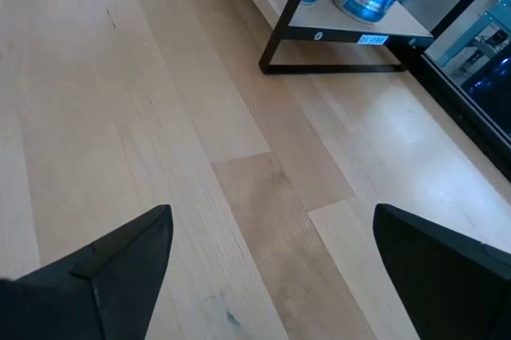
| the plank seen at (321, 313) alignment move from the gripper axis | 1.2 inches to the right, 2.8 inches down |
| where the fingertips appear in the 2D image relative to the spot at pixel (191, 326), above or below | above |
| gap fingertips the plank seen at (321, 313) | 3.2 inches |
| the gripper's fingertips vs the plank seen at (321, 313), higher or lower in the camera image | higher |
